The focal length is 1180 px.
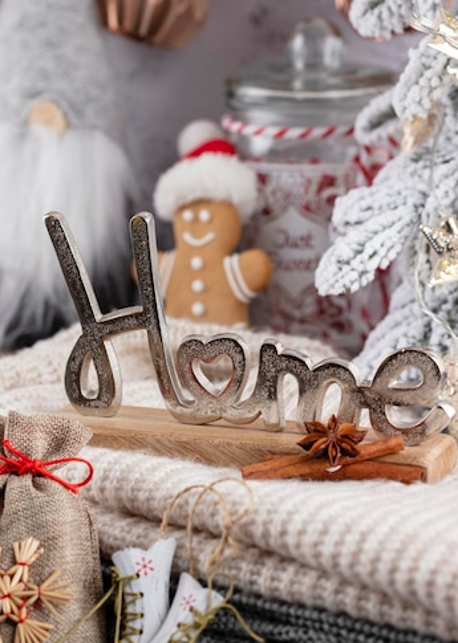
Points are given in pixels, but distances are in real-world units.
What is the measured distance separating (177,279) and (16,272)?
0.54 ft

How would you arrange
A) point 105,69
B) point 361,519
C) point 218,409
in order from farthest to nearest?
1. point 105,69
2. point 218,409
3. point 361,519

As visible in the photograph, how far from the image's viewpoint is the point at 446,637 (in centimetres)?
63

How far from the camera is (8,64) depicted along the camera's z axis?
120cm

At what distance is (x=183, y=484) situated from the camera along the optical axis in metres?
0.72

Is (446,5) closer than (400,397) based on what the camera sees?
No

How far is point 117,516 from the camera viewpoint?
754mm

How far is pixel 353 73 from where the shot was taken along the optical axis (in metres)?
1.16

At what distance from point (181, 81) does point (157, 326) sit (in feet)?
2.06

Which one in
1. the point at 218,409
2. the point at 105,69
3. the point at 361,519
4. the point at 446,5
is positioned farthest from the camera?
the point at 105,69

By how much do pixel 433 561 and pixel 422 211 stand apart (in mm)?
355

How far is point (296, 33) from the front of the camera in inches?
46.1

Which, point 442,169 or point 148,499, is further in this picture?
point 442,169

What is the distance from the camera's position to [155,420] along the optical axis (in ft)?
2.68

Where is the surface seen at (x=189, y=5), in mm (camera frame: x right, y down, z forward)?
(-42, -333, 1252)

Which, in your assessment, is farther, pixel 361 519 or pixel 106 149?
pixel 106 149

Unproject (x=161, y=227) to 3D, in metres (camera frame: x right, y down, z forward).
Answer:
(-0.08, -0.11, 1.33)

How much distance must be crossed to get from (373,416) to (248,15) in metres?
0.70

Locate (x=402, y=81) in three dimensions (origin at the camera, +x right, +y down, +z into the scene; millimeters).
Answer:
(132, -182, 900)

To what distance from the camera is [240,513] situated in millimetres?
690

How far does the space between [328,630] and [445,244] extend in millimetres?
327

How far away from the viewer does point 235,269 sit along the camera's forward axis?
3.68ft

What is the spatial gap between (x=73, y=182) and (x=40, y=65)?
4.8 inches
